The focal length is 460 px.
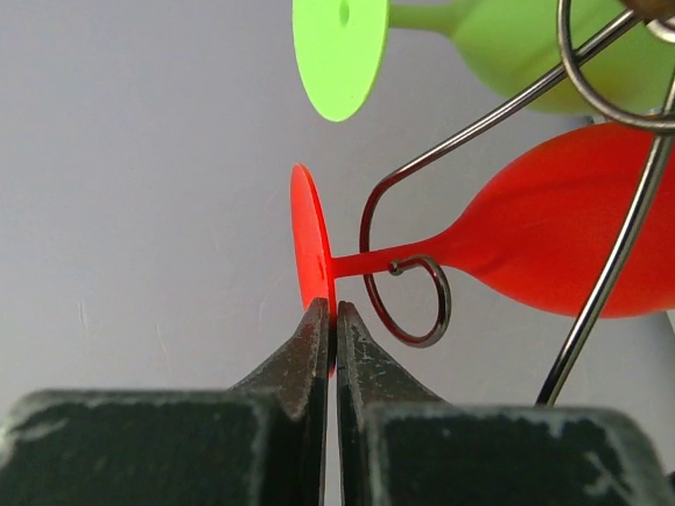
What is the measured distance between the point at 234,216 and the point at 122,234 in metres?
0.070

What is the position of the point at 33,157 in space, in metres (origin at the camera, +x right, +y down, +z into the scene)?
(-0.185, -0.058, 0.275)

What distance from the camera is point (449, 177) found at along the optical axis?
0.384 m

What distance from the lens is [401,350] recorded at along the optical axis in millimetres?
326

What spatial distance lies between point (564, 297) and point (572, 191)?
0.036 meters

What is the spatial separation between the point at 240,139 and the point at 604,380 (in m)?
0.357

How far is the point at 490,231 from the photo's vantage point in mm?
159

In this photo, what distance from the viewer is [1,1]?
11.60 inches

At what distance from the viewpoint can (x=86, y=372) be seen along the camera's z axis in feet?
0.830

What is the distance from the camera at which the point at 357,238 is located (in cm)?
33.7

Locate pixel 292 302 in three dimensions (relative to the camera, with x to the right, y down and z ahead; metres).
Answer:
(-0.030, 0.033, 0.307)

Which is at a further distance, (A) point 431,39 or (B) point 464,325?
(A) point 431,39

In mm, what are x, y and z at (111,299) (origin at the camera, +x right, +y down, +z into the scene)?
(-133, 27, 268)

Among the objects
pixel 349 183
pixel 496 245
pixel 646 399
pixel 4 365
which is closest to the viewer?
pixel 496 245

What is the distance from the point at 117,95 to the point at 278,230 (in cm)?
14.0

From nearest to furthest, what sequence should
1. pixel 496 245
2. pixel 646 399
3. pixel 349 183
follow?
pixel 496 245
pixel 349 183
pixel 646 399

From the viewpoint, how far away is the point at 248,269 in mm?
302

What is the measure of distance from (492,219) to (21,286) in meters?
0.251

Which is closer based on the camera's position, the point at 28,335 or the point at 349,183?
the point at 28,335

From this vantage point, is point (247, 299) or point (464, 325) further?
point (464, 325)

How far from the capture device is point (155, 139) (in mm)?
305

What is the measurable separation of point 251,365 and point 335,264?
0.538 ft

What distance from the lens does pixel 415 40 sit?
1.367 feet
